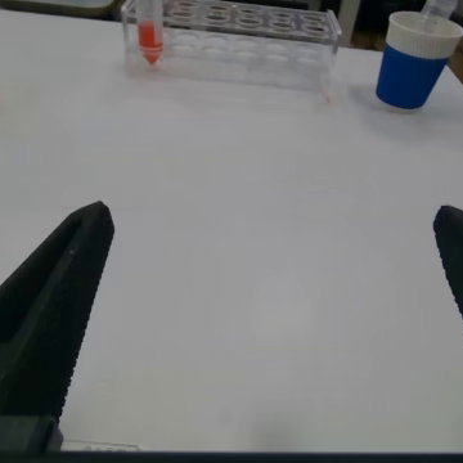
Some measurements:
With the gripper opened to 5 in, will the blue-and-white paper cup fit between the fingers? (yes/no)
yes
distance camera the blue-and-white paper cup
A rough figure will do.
Around 17 in.
